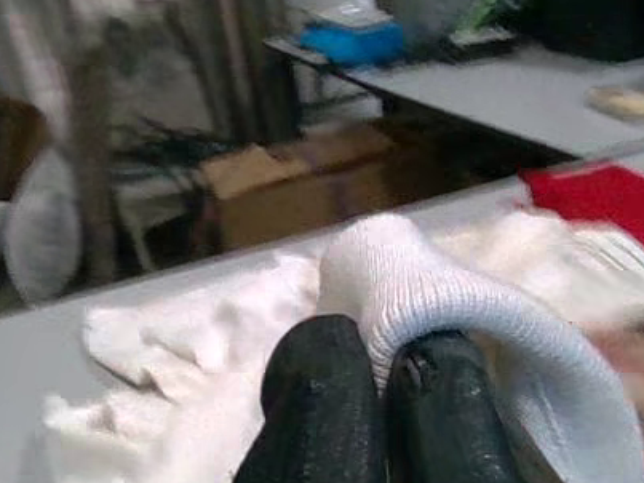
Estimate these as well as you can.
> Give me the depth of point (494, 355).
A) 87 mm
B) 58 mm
A)
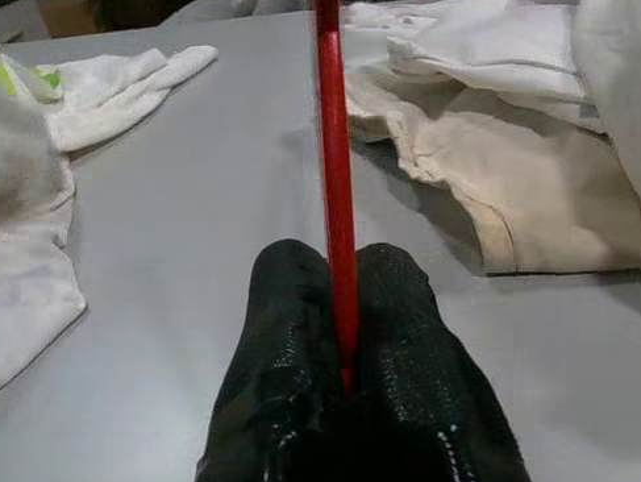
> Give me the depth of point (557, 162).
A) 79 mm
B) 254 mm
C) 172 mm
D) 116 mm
B)
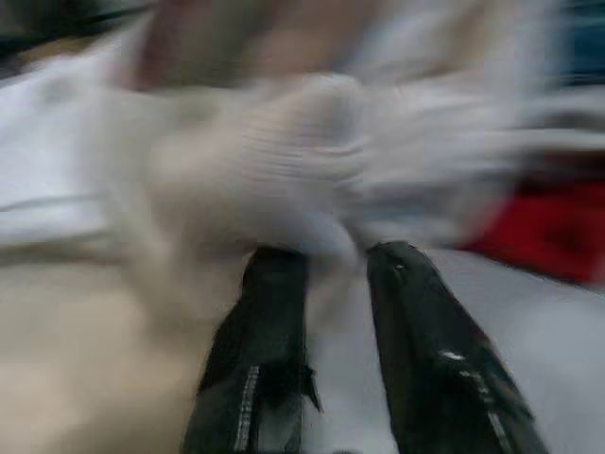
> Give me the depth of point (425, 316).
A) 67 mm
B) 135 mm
A)
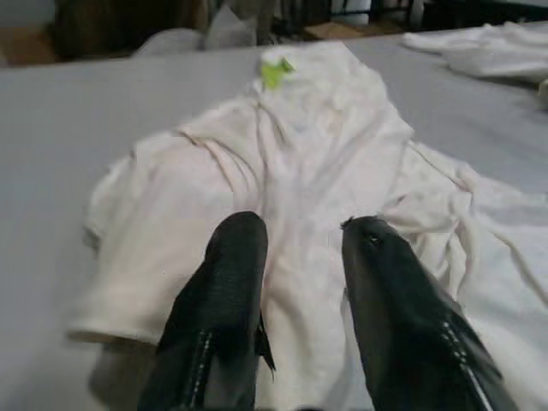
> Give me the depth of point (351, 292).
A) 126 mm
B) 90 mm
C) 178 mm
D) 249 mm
B)
